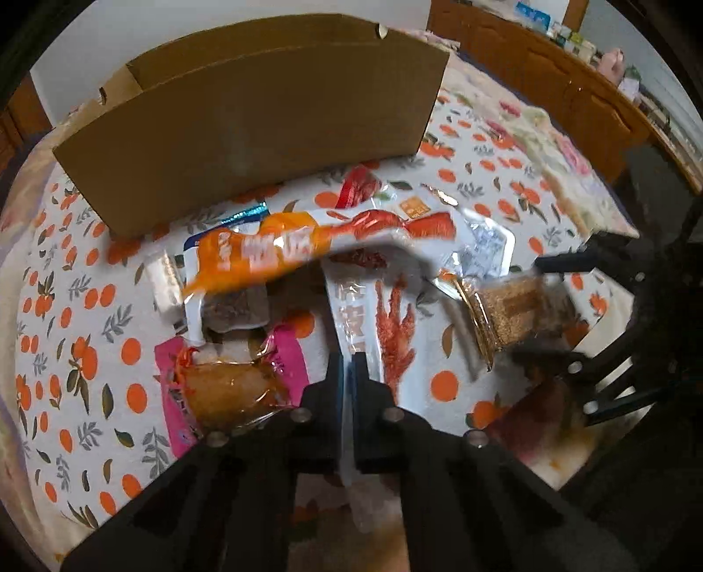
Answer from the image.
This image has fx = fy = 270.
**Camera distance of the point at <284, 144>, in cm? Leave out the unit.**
18.4

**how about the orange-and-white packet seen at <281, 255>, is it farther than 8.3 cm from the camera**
yes

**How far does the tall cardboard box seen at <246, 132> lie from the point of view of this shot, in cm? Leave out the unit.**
15.8

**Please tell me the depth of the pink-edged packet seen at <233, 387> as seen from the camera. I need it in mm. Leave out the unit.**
121

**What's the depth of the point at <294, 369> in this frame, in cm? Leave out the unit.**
15.7

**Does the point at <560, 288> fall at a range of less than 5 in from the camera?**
no

